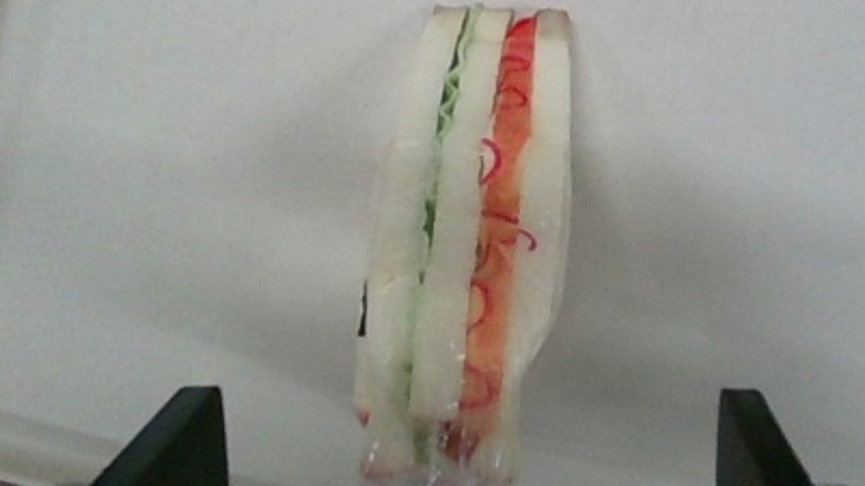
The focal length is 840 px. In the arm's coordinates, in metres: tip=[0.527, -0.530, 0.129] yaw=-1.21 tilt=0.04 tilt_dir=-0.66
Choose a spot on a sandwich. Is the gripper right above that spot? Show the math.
Sandwich: at (469, 249)
Where the gripper would land: (485, 315)
Error right in the image: about -0.004 m
Error up in the image: about 0.013 m
Image right, in the arm's axes = (cos(yaw), sin(yaw)) = (cos(-1.21), sin(-1.21)) = (0.353, -0.936)
Image up, in the arm's axes = (-sin(yaw), cos(yaw)) = (0.936, 0.353)
Move = error right * image right + error up * image up = -0.004 * (0.353, -0.936) + 0.013 * (0.936, 0.353) = (0.011, 0.008) m
Goal = tip + move = (0.527, -0.530) + (0.011, 0.008) = (0.538, -0.522) m
Length of the move = sqrt(0.011^2 + 0.008^2) = 0.014 m
Lined up (within 0.02 m)? 0.014 < 0.02, so yes
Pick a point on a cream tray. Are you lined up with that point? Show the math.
Cream tray: at (171, 35)
Where the gripper would land: (485, 315)
Error right in the image: about -0.106 m
Error up in the image: about 0.069 m
Image right, in the arm's axes = (cos(yaw), sin(yaw)) = (cos(-1.21), sin(-1.21)) = (0.353, -0.936)
Image up, in the arm's axes = (-sin(yaw), cos(yaw)) = (0.936, 0.353)
Move = error right * image right + error up * image up = -0.106 * (0.353, -0.936) + 0.069 * (0.936, 0.353) = (0.027, 0.124) m
Goal = tip + move = (0.527, -0.530) + (0.027, 0.124) = (0.554, -0.406) m
Length of the move = sqrt(0.027^2 + 0.124^2) = 0.127 m
Lined up (within 0.02 m)? 0.127 >= 0.02, so no
